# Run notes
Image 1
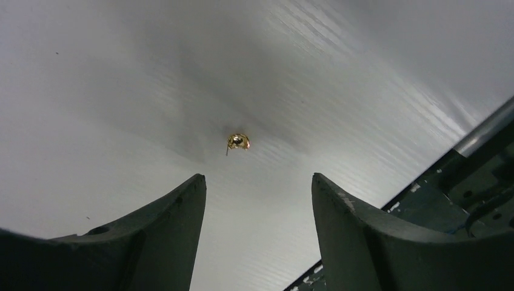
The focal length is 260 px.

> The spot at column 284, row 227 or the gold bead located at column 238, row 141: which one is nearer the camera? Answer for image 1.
gold bead located at column 238, row 141
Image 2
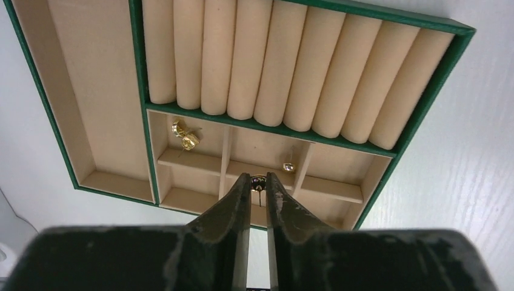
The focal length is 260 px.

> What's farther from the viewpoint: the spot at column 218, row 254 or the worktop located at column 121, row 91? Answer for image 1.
spot at column 218, row 254
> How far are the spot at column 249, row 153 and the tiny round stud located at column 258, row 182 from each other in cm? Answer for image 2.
3.4
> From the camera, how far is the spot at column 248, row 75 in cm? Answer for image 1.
13.6
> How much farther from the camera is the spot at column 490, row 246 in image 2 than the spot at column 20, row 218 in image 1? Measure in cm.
3.0
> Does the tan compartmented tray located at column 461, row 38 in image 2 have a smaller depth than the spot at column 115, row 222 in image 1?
No.
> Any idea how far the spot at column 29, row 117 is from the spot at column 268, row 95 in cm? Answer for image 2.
19.0
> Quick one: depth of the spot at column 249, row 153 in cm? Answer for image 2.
18.0
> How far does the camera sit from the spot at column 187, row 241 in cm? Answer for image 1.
10.9
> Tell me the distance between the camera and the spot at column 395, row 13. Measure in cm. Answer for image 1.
12.6
